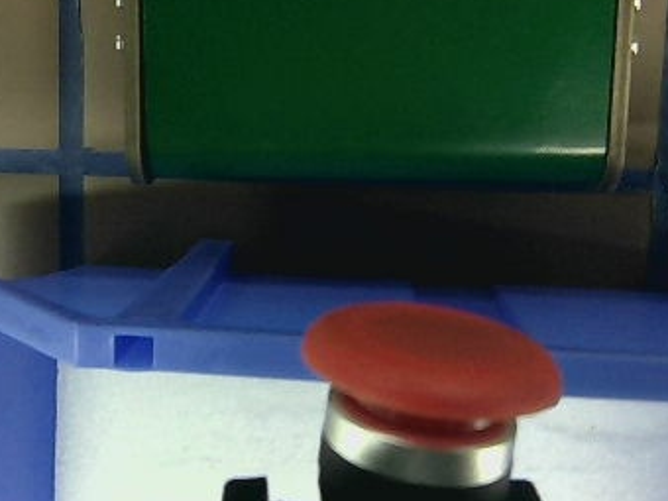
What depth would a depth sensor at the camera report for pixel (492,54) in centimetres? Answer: 28.0 centimeters
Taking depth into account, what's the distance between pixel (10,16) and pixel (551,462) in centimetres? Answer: 26.9 centimeters
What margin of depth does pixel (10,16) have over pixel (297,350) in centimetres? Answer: 11.6 centimeters
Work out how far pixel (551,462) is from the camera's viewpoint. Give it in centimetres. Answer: 34.6 centimeters
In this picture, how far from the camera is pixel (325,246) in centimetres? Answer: 36.5 centimeters
